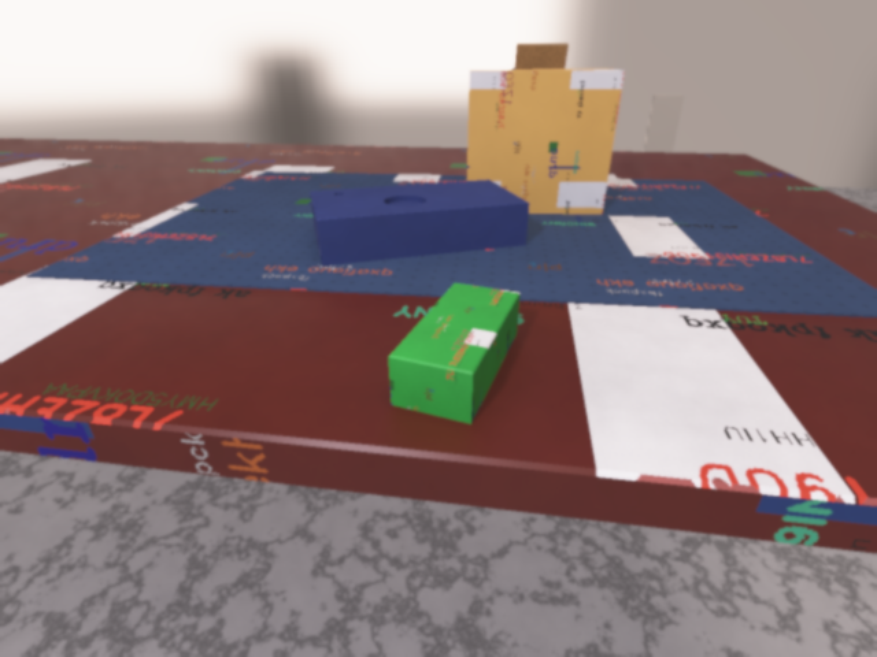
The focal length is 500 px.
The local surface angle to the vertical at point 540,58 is 17 degrees.
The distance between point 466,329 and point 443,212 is 18 cm.
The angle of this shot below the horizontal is 29 degrees.
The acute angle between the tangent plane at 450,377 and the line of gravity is 1 degree.
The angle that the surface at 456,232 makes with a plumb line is 0 degrees.
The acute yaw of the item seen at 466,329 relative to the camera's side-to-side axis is 69 degrees.
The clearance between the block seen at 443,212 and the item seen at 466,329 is 12 cm.
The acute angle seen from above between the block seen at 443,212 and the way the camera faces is 74 degrees.
